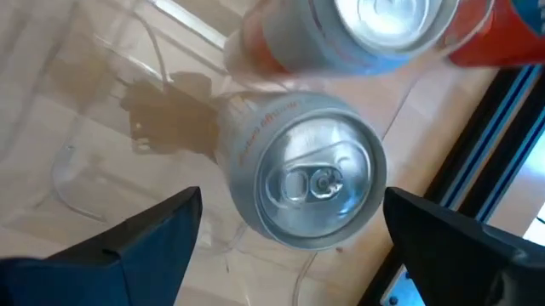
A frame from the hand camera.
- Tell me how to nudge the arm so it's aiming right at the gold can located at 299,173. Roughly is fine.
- Left 0 cm; up 1 cm.
